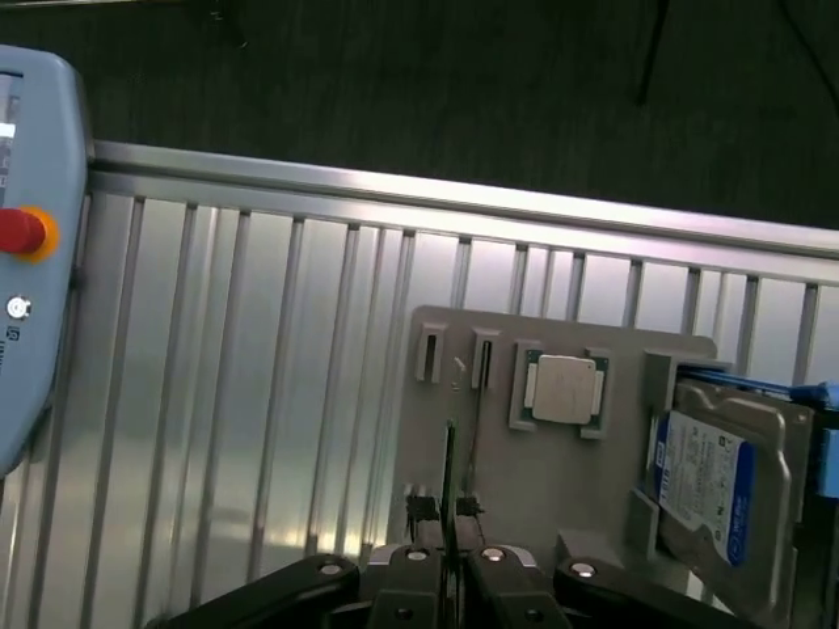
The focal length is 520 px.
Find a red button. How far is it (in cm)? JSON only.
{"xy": [21, 229], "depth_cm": 32.4}
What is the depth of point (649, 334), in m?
0.35
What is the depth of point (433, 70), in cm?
117.8
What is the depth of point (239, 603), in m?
0.09
